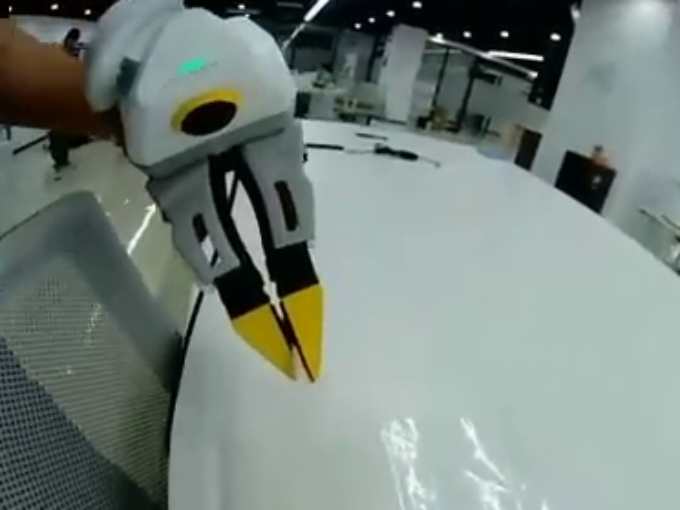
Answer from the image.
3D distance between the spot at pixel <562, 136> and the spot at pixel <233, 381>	3243 millimetres
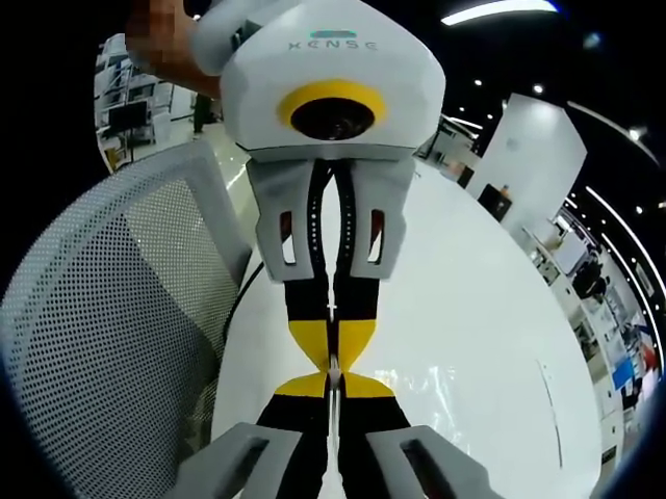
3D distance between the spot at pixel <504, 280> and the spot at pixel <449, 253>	232 millimetres
